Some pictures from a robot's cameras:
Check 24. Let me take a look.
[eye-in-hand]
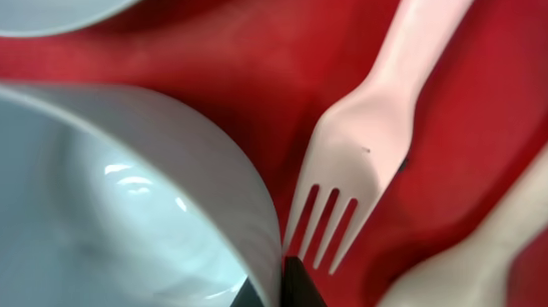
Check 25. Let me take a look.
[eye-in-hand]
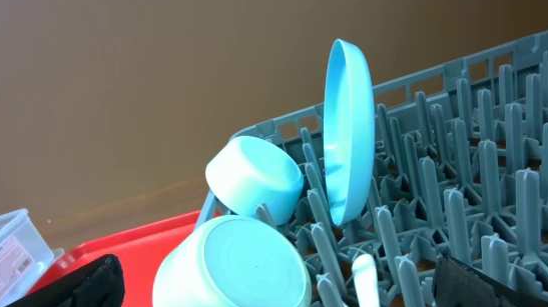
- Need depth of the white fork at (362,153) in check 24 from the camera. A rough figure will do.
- The camera is 92 millimetres from the white fork at (362,153) in check 24.
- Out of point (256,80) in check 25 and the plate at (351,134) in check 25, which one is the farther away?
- Point (256,80) in check 25 is the more distant one.
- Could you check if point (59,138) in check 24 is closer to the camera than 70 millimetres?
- No
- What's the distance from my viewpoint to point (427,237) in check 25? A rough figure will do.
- 310 millimetres.
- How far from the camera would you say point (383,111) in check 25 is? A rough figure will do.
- About 413 millimetres.
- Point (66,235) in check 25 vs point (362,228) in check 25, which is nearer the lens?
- The closer one is point (362,228) in check 25.
